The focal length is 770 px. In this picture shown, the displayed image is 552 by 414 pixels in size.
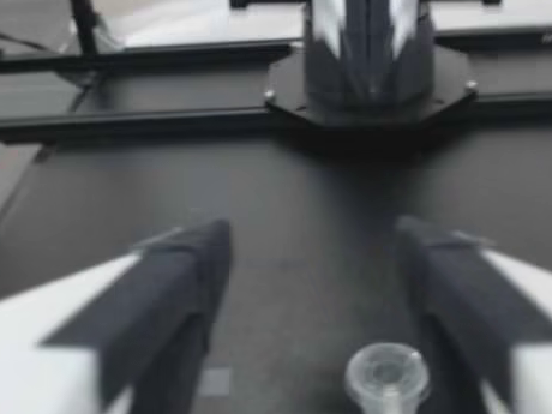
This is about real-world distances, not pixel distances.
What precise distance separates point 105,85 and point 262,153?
0.859 ft

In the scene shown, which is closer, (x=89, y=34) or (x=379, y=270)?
(x=379, y=270)

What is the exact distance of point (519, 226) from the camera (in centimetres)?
56.1

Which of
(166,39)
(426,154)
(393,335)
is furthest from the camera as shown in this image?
(166,39)

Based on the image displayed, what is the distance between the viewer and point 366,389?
42.0 centimetres

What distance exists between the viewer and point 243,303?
518 mm

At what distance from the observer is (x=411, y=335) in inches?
18.62

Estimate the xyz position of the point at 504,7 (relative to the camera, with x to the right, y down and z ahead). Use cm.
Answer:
(27.8, -24.3, 93.2)

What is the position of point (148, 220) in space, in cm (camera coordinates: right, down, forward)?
(-10.3, 1.1, 62.4)

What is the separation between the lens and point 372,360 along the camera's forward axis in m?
0.44

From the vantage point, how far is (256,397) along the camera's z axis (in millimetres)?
443

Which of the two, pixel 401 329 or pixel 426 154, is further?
pixel 426 154

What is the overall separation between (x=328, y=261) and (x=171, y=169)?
0.21m

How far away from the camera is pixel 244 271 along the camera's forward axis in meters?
0.55

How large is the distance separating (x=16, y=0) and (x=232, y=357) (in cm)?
379.7

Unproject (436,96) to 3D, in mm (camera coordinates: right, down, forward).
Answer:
(143, -99, 682)

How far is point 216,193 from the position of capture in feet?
2.13

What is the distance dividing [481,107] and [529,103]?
42 millimetres

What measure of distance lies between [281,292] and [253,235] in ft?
0.25

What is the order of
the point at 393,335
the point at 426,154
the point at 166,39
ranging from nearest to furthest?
the point at 393,335, the point at 426,154, the point at 166,39

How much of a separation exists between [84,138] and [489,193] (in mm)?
399

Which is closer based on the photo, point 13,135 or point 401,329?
point 401,329

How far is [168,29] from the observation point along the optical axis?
38.67 inches
